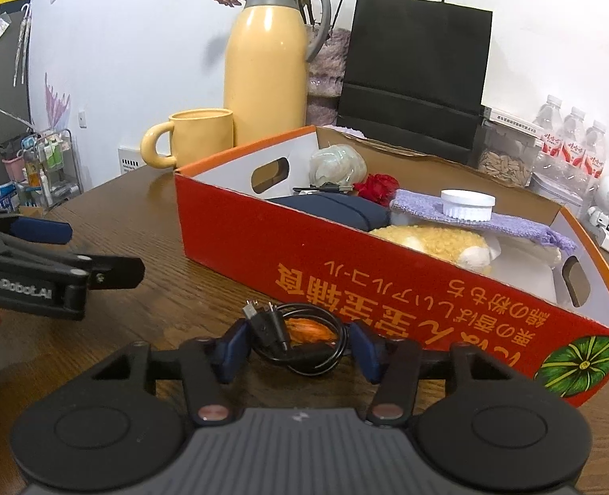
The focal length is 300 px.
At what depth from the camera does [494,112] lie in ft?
1.17

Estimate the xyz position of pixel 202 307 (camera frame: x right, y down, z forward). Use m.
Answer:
(-0.067, 0.039, 0.183)

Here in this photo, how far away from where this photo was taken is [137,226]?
10.22 inches

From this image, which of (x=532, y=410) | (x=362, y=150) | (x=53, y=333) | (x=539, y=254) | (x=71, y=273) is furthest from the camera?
(x=362, y=150)

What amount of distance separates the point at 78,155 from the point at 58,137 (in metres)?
0.17

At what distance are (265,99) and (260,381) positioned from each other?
390mm

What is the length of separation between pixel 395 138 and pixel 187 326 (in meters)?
0.47

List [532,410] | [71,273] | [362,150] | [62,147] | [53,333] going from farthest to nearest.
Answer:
[62,147] > [362,150] > [53,333] > [71,273] > [532,410]

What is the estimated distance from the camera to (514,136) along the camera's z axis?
0.38m

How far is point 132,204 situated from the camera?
297 mm

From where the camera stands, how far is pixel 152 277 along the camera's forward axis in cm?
20.2

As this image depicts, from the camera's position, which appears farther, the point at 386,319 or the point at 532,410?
the point at 386,319

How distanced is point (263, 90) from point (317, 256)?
0.34m

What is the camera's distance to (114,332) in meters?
0.16

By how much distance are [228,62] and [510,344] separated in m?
0.49

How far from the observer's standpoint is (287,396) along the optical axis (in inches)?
5.44

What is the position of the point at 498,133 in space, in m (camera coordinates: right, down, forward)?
(0.322, -0.190, 0.392)

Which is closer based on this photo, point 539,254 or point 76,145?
point 539,254

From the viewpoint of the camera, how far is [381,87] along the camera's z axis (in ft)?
1.53

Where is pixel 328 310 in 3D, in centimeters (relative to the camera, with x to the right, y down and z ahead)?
(1.4, 3.7, 17.3)

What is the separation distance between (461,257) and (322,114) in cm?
46.9

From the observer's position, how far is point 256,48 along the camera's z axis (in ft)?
1.18
